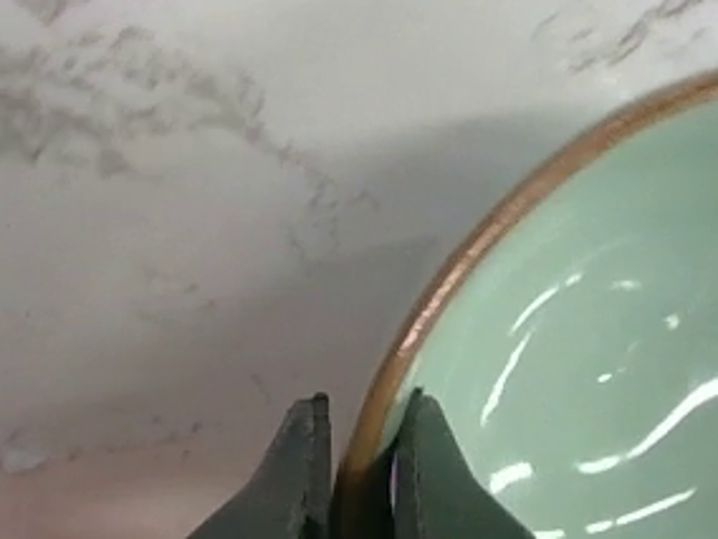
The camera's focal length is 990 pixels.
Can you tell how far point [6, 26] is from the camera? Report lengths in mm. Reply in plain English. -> The camera's distance to point [6, 26] comes out to 154 mm.
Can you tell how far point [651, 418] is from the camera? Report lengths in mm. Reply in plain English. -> The camera's distance to point [651, 418] comes out to 175 mm.
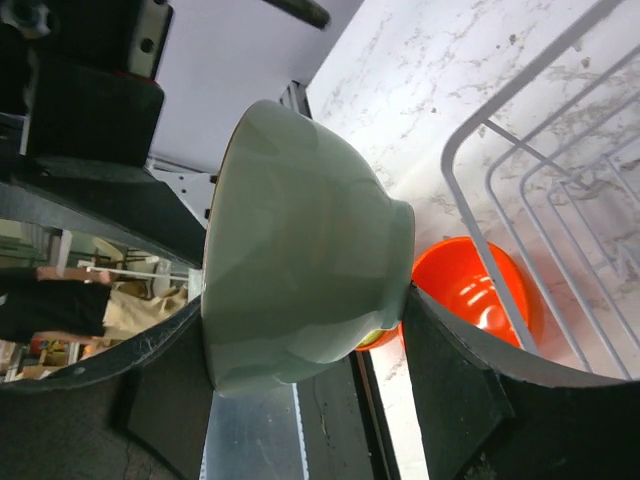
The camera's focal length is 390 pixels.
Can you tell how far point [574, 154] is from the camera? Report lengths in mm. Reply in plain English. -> The camera's distance to point [574, 154] comes out to 286 mm.
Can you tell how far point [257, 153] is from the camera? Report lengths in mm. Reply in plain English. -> The camera's distance to point [257, 153] comes out to 121 mm.
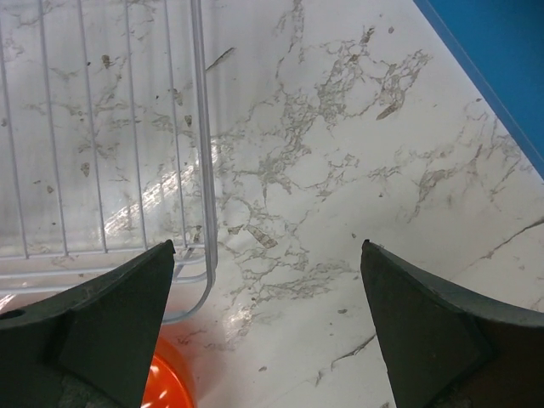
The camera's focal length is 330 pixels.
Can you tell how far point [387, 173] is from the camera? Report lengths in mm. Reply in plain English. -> The camera's distance to point [387, 173] comes out to 254 mm.
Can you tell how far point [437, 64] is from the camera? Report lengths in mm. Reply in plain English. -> The camera's distance to point [437, 64] comes out to 250 mm.
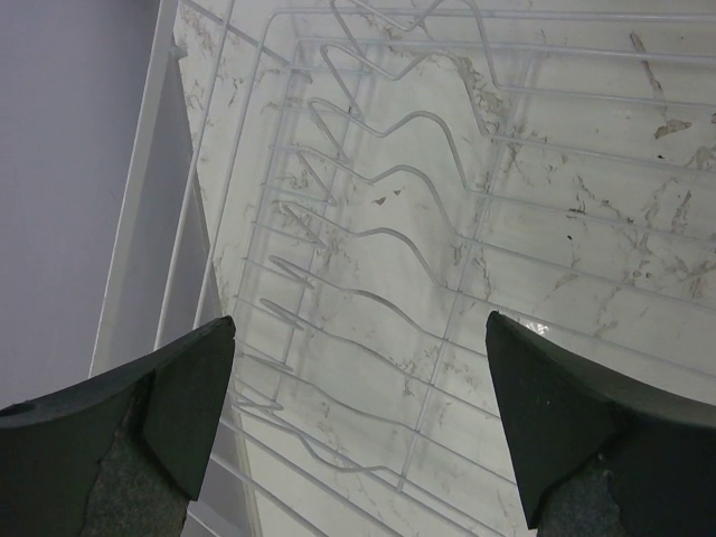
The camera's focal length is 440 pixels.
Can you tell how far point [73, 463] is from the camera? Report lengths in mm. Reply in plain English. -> The camera's distance to point [73, 463] comes out to 67 mm.
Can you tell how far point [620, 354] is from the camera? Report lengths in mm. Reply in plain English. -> The camera's distance to point [620, 354] comes out to 237 mm.
